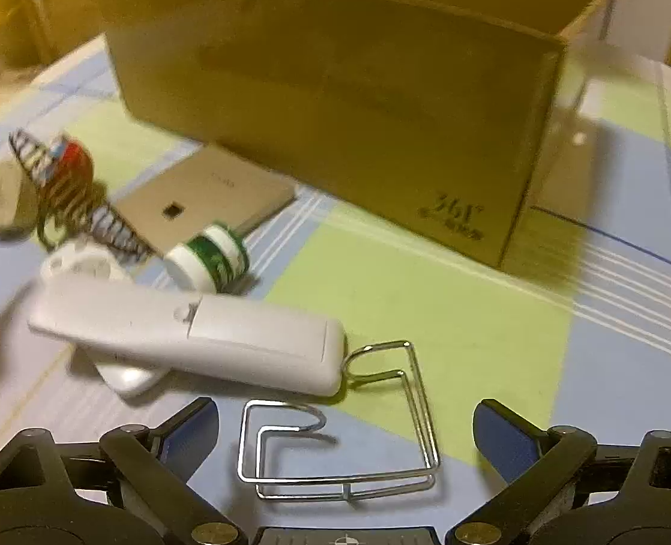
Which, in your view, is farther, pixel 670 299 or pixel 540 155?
pixel 670 299

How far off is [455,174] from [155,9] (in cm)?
21.5

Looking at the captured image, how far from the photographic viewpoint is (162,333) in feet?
0.576

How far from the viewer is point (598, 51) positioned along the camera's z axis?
47.6 centimetres

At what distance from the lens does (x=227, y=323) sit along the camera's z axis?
17.9 cm

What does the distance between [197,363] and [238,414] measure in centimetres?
2.9

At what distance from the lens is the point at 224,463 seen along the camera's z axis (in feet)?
0.547

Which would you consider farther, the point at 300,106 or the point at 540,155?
the point at 300,106

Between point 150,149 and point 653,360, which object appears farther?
point 150,149

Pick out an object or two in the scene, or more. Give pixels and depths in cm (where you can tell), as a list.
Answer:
- bent wire rack (347, 482)
- white remote (191, 332): 17.6 cm

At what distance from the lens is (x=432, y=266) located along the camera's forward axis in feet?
0.769

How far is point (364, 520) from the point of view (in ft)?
0.495

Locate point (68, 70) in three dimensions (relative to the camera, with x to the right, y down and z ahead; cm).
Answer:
(-34.4, -26.4, 46.3)

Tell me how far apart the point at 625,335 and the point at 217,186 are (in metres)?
0.251

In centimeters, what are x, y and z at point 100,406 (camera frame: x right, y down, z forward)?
(-11.0, 6.0, 18.2)

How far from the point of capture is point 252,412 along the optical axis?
0.596 feet

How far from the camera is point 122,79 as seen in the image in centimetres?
32.0

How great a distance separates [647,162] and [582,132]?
6.3 cm
